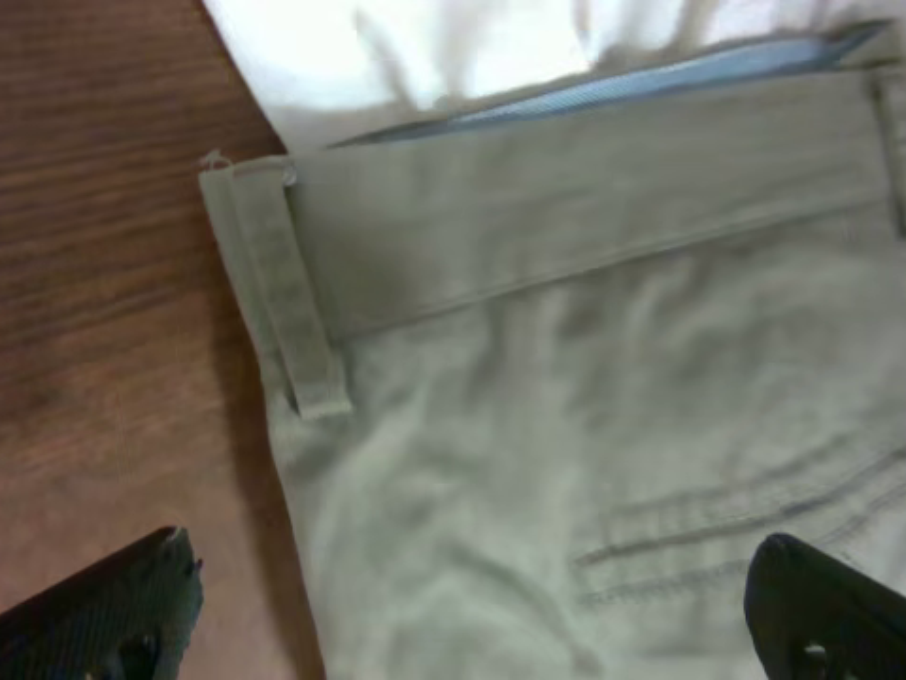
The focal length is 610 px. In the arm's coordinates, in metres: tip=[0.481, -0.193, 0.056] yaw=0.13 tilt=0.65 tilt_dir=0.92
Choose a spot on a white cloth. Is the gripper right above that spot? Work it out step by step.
White cloth: at (357, 67)
Spot straight below the gripper: (373, 498)
Error right in the picture ≈ -0.005 m
Error up in the picture ≈ 0.095 m
Picture right, in the arm's axes = (cos(yaw), sin(yaw)) = (cos(0.13), sin(0.13)) = (0.992, 0.130)
Picture up, in the arm's axes = (-sin(yaw), cos(yaw)) = (-0.130, 0.992)
Move = error right × picture right + error up × picture up = -0.005 × (0.992, 0.130) + 0.095 × (-0.130, 0.992) = (-0.017, 0.094) m
Target = tip + move = (0.481, -0.193) + (-0.017, 0.094) = (0.464, -0.099) m
Distance to move = √((-0.017)² + 0.094²) = 0.096 m
Lined up (within 0.02 m)? 0.096 ≥ 0.02, so no
